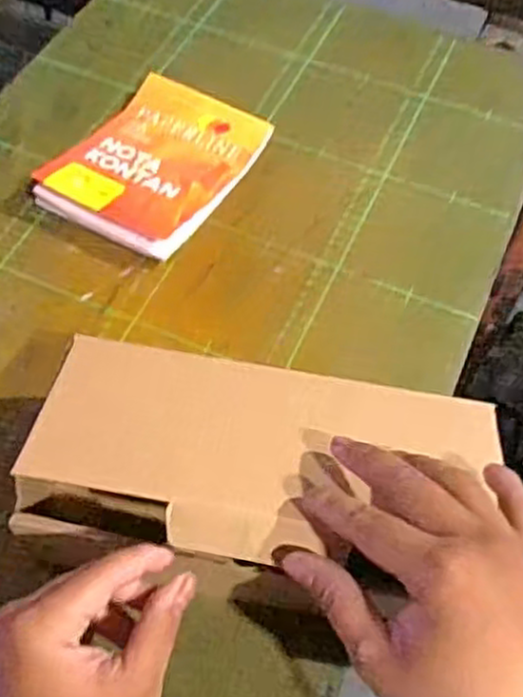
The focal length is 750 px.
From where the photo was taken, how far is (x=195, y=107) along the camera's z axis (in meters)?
0.604

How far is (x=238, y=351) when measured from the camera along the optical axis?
493 millimetres

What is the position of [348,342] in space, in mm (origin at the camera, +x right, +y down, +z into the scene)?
(56, -3, 503)

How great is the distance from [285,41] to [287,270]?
272mm

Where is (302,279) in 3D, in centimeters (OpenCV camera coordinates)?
(2.7, -4.6, 52.8)

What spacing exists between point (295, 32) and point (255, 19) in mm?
39

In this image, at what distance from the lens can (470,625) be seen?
260mm

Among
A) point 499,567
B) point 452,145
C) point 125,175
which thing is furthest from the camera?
point 452,145

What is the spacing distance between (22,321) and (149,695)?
0.888 ft

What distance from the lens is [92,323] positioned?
0.487 m

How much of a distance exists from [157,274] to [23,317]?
0.095m

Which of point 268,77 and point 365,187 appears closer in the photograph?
point 365,187

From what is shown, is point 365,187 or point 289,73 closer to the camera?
point 365,187

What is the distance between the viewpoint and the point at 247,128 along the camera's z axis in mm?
598

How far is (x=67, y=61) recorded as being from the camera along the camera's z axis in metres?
0.649

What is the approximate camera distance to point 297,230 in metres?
0.553

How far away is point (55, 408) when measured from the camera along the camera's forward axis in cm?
35.5

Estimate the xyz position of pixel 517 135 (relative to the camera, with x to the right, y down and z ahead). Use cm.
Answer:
(20.1, -16.6, 63.9)

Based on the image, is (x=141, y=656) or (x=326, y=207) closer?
(x=141, y=656)

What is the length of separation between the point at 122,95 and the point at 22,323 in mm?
249

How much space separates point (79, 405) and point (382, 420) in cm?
15.1

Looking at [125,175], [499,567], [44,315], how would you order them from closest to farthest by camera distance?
[499,567]
[44,315]
[125,175]

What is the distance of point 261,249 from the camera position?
1.764 feet
